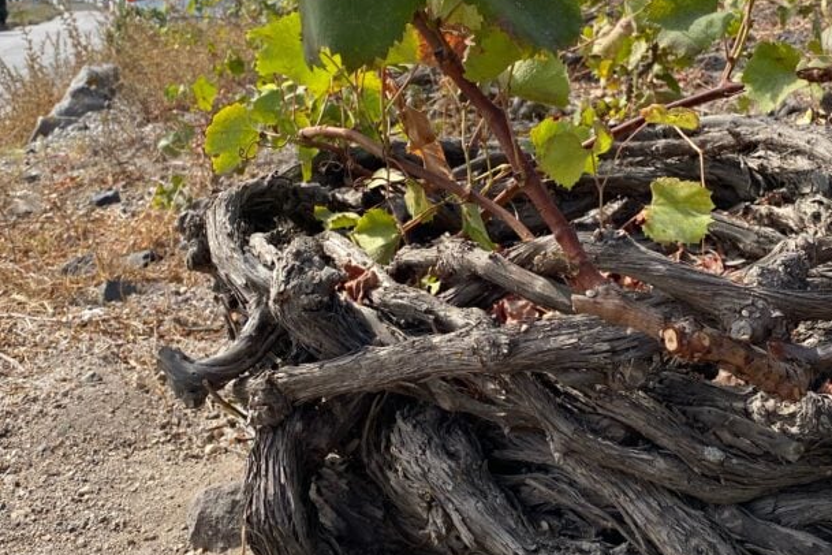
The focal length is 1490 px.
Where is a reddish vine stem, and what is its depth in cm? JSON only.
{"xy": [511, 156], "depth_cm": 98.5}
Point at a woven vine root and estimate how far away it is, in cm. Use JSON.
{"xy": [592, 398], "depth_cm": 100.3}
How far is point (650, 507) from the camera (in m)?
0.991
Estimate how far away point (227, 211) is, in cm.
131.5
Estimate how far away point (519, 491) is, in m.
1.068
